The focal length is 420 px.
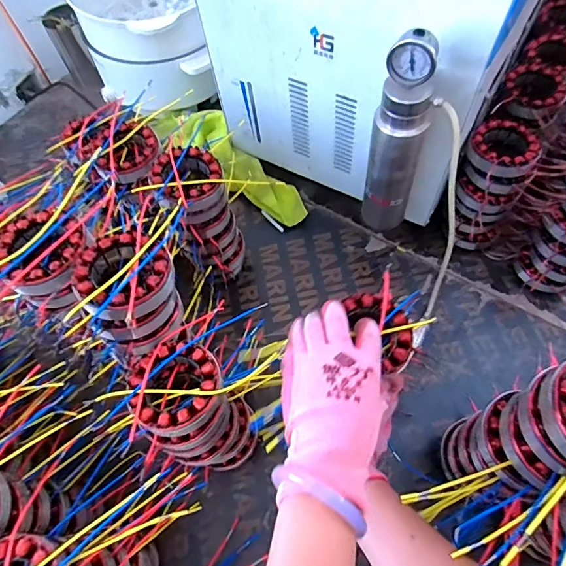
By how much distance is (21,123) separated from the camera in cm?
87.1

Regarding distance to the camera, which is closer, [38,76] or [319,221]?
[319,221]

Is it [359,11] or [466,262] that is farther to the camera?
[466,262]

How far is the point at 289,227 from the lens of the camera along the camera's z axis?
718 millimetres

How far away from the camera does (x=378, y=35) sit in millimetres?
456

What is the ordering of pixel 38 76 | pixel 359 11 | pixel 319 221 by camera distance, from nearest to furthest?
pixel 359 11, pixel 319 221, pixel 38 76

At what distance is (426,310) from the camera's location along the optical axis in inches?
24.55

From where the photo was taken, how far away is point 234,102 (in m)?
0.658

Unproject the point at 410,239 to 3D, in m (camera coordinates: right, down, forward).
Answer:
(0.209, -0.071, 0.695)

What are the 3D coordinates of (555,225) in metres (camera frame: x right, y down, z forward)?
(0.358, -0.076, 0.557)

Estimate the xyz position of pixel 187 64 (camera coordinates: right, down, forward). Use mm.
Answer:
(-166, -378, 732)

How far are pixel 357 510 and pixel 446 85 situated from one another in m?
0.422

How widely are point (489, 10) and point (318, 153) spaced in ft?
0.994

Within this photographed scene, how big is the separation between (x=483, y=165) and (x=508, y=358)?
0.896ft

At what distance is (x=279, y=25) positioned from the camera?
1.652 feet

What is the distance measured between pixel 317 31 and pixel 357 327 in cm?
34.2

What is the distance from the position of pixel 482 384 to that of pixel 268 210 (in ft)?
1.391

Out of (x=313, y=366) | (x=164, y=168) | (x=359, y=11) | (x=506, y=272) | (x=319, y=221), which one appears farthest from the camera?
(x=319, y=221)

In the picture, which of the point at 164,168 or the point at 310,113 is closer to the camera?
the point at 164,168

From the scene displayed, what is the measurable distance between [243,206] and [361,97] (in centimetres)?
29.4

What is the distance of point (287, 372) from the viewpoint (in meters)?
0.340

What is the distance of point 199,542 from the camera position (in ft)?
1.727

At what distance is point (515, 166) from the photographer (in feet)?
1.745
